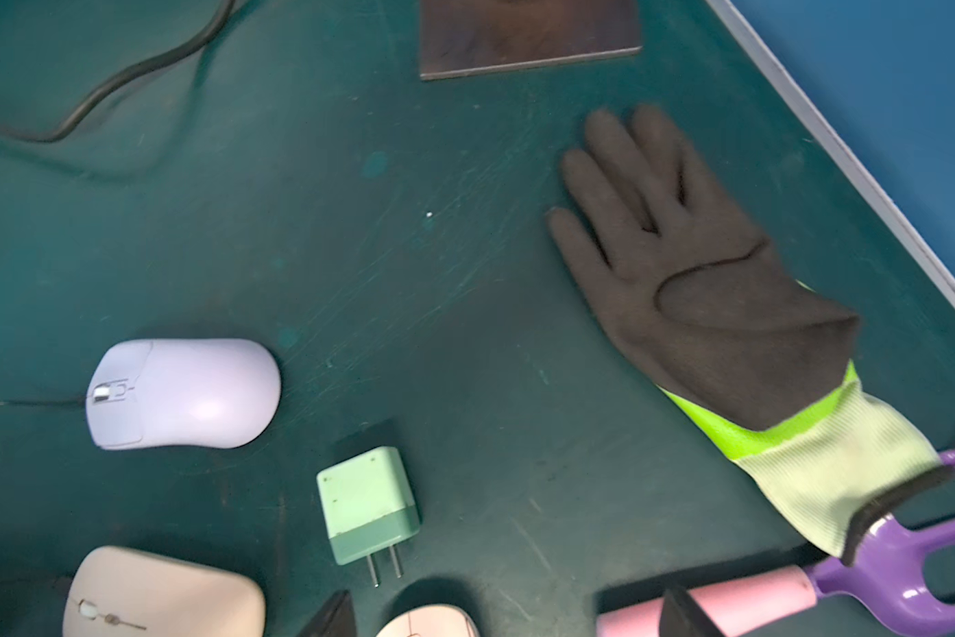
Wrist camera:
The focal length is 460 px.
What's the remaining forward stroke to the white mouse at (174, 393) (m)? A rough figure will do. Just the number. 0.16
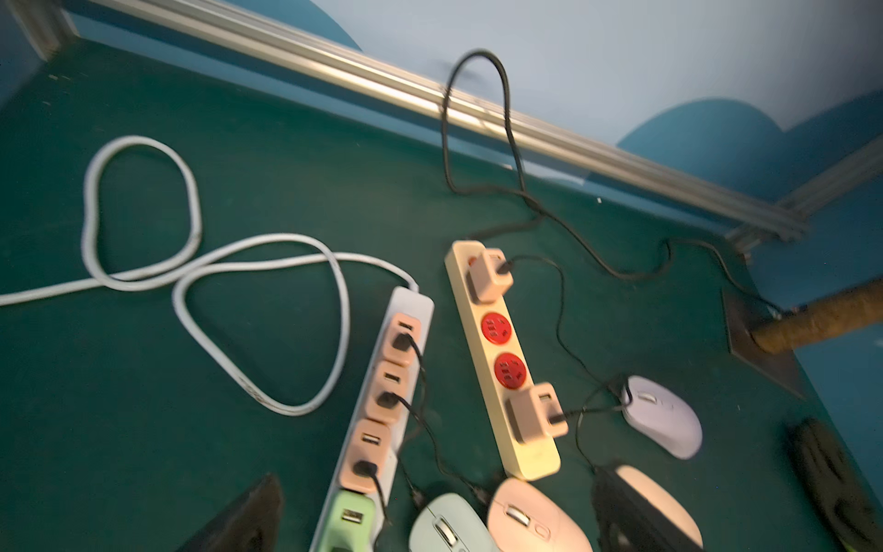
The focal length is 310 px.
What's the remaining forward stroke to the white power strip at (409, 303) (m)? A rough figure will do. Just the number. 0.21
